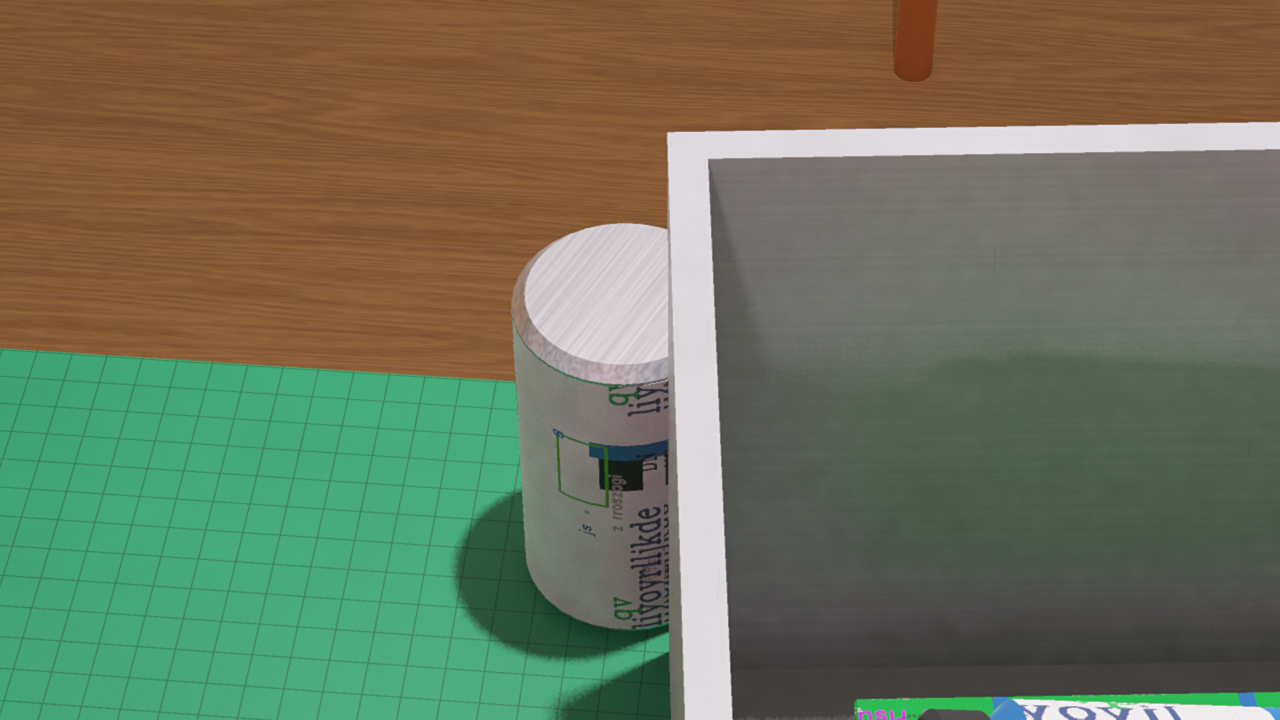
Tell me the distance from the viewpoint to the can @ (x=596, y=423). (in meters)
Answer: 0.87
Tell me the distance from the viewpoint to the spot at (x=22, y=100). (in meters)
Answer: 2.16
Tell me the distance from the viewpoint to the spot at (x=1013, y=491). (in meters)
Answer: 0.87
